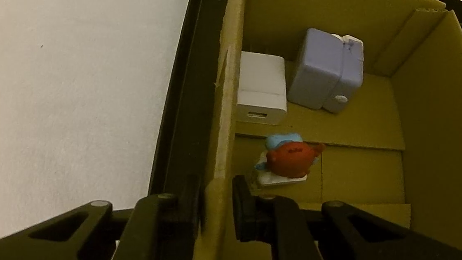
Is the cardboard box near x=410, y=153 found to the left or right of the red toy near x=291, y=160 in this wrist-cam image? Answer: Right
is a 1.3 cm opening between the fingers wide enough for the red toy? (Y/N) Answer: N
